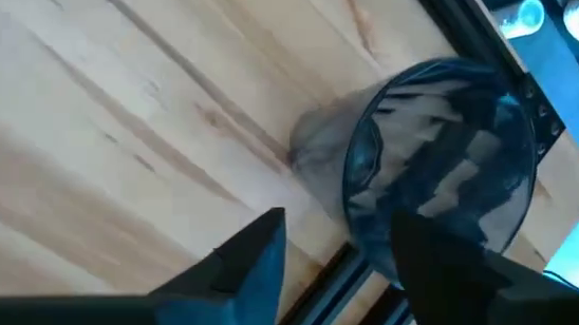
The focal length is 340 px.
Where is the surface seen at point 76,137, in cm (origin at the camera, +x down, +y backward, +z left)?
(-1.3, -19.2, 11.6)

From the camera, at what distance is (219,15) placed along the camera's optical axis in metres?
0.205

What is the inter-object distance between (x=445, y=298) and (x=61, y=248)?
20.2 centimetres

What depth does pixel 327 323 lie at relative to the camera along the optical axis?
22.9cm

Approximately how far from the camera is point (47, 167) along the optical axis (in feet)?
0.621

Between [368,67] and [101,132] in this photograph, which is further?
[368,67]

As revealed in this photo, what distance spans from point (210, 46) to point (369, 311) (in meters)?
0.207

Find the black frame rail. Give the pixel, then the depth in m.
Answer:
(359, 273), 0.236 m

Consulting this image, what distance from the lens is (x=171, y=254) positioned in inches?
8.33

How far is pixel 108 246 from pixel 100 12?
5.10 inches

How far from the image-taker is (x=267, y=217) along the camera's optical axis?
3.82 inches

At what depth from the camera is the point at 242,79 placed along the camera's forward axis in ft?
0.697

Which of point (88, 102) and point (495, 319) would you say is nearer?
point (495, 319)

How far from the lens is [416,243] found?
0.085 m

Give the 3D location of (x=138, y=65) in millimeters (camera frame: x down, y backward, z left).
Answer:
(-54, -196, 84)

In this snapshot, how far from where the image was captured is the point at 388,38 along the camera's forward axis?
0.773 ft

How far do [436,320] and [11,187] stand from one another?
0.694 feet

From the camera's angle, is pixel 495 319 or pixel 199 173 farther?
pixel 199 173
